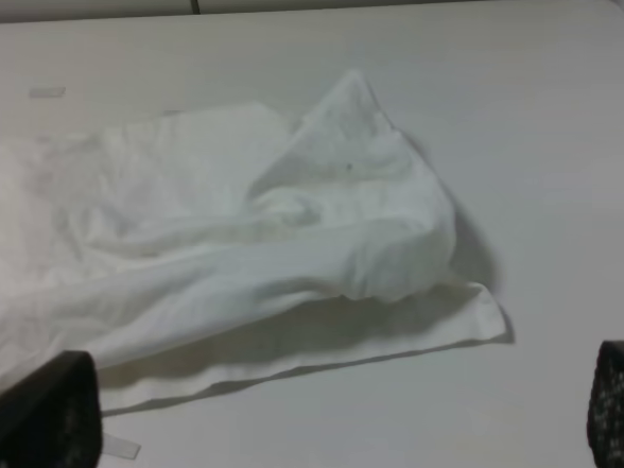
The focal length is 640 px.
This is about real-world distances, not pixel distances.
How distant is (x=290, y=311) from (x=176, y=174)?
156mm

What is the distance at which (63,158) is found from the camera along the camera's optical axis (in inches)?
20.13

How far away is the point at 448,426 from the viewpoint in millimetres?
376

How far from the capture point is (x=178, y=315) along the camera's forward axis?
38.1cm

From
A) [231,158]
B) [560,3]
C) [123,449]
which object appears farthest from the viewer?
[560,3]

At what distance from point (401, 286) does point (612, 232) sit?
17.5 cm

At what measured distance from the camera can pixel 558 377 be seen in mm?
394

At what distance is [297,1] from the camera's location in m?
0.680

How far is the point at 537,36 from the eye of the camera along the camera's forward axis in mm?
625

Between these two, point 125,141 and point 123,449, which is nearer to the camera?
point 123,449

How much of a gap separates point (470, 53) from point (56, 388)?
22.52 inches

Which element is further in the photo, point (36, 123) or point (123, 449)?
point (36, 123)

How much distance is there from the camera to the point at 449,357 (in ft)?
1.330

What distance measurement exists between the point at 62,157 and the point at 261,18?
0.260 meters

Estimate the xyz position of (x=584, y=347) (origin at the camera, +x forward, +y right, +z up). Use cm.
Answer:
(40.6, 17.0, -7.1)

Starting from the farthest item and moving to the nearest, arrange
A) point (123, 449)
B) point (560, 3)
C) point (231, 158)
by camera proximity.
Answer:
point (560, 3) > point (231, 158) > point (123, 449)

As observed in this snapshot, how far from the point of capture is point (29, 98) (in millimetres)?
586

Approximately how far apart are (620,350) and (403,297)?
1.031ft

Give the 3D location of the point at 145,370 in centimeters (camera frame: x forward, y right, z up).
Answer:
(40.1, -10.2, -8.4)

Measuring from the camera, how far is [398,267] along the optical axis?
0.397m

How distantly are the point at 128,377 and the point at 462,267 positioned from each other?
0.231 meters

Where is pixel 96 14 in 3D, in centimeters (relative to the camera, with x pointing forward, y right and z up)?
(67.7, -22.3, 22.7)
